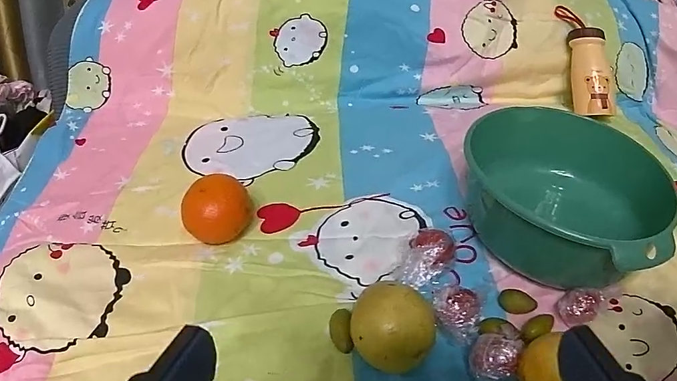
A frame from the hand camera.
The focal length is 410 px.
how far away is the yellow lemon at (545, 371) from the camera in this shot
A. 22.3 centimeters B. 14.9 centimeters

A. 22.3 centimeters

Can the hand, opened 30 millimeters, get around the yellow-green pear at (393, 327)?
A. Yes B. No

B. No

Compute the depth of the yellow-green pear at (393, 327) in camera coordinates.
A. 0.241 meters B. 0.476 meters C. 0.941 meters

A. 0.241 meters

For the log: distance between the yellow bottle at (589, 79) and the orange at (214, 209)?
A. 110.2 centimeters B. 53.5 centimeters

B. 53.5 centimeters

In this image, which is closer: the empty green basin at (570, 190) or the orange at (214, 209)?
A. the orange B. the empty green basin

A. the orange

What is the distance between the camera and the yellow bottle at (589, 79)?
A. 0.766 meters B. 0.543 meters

B. 0.543 meters

